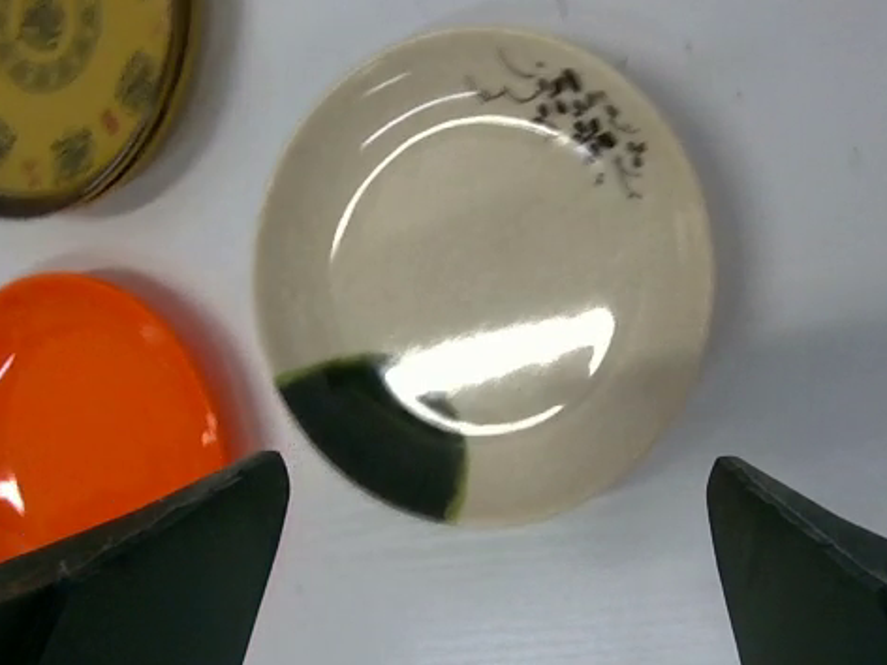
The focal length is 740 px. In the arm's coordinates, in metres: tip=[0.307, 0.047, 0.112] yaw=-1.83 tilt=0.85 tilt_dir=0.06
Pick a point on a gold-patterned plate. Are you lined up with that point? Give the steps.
Gold-patterned plate: at (44, 36)
Where the gripper would land, going straight down: (602, 417)
Gap right in the image: about -0.218 m
Gap up in the image: about 0.141 m
Image right, in the arm's axes = (cos(yaw), sin(yaw)) = (cos(-1.83), sin(-1.83)) = (-0.256, -0.967)
Image up, in the arm's axes = (-sin(yaw), cos(yaw)) = (0.967, -0.256)
Move = gap right * image right + gap up * image up = -0.218 * (-0.256, -0.967) + 0.141 * (0.967, -0.256) = (0.192, 0.175) m
Goal = tip + move = (0.307, 0.047) + (0.192, 0.175) = (0.499, 0.222) m
Distance to move = sqrt(0.192^2 + 0.175^2) = 0.260 m
Lined up (within 0.02 m)? 0.260 >= 0.02, so no
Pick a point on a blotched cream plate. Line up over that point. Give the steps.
Blotched cream plate: at (487, 262)
Where the gripper would land, going straight down: (602, 417)
Gap right in the image: about -0.039 m
Gap up in the image: about 0.050 m
Image right, in the arm's axes = (cos(yaw), sin(yaw)) = (cos(-1.83), sin(-1.83)) = (-0.256, -0.967)
Image up, in the arm's axes = (-sin(yaw), cos(yaw)) = (0.967, -0.256)
Move = gap right * image right + gap up * image up = -0.039 * (-0.256, -0.967) + 0.050 * (0.967, -0.256) = (0.058, 0.025) m
Goal = tip + move = (0.307, 0.047) + (0.058, 0.025) = (0.365, 0.072) m
Distance to move = sqrt(0.058^2 + 0.025^2) = 0.063 m
Lined up already (within 0.02 m)? 0.063 >= 0.02, so no
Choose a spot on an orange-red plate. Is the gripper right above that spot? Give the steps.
Orange-red plate: at (77, 412)
Where the gripper would land, going straight down: (602, 417)
Gap right in the image: about -0.217 m
Gap up in the image: about -0.007 m
Image right, in the arm's axes = (cos(yaw), sin(yaw)) = (cos(-1.83), sin(-1.83)) = (-0.256, -0.967)
Image up, in the arm's axes = (-sin(yaw), cos(yaw)) = (0.967, -0.256)
Move = gap right * image right + gap up * image up = -0.217 * (-0.256, -0.967) + (-0.007) * (0.967, -0.256) = (0.049, 0.212) m
Goal = tip + move = (0.307, 0.047) + (0.049, 0.212) = (0.356, 0.259) m
Distance to move = sqrt(0.049^2 + 0.212^2) = 0.218 m
Lined up (within 0.02 m)? 0.218 >= 0.02, so no
